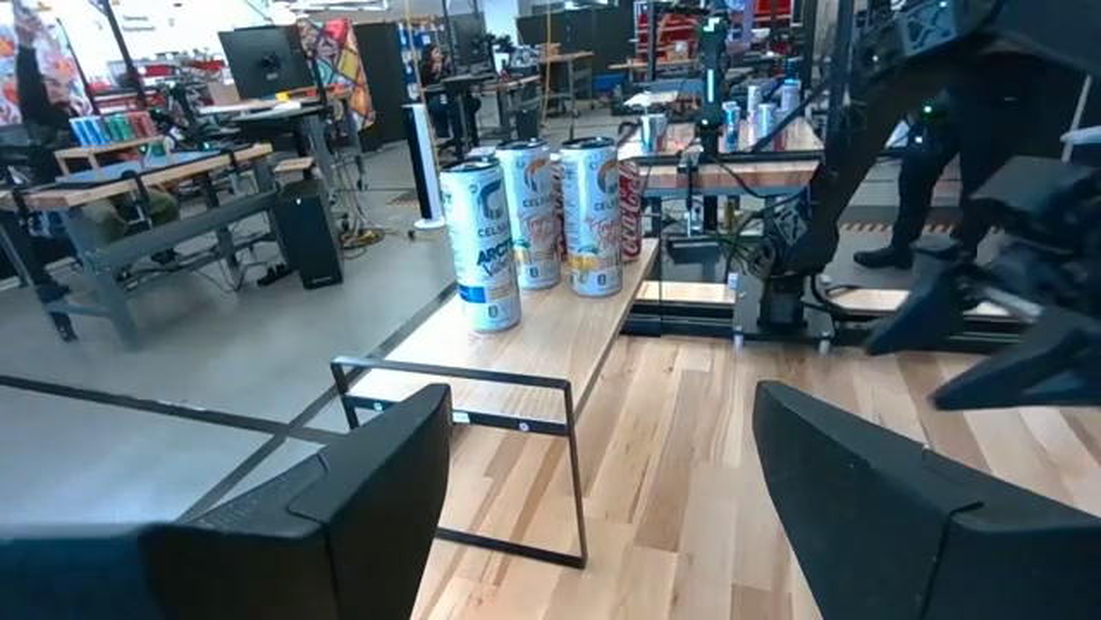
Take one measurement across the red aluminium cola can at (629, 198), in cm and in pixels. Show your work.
True size ~ 11.5 cm
Endpoints: (628, 162), (633, 258)
Size in pixels = sqrt((633 - 628)**2 + (258 - 162)**2) = 96 px
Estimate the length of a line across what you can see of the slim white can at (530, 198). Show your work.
True size ~ 15.4 cm
Endpoints: (520, 141), (546, 286)
Size in pixels = sqrt((546 - 520)**2 + (286 - 141)**2) = 147 px
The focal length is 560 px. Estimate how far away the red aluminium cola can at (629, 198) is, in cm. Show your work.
Depth = focal length * true size / size in pixels = 560 * 11.5 / 96 = 67.1 cm
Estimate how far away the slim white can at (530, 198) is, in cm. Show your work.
Depth = focal length * true size / size in pixels = 560 * 15.4 / 147 = 58.7 cm
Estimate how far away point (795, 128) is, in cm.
199.4
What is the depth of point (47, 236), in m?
2.945
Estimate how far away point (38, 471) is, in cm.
207.9
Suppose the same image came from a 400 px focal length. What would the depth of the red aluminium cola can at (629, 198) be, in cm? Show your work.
Depth = focal length * true size / size in pixels = 400 * 11.5 / 96 = 47.9 cm
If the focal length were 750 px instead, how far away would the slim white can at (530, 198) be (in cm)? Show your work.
Depth = focal length * true size / size in pixels = 750 * 15.4 / 147 = 78.6 cm
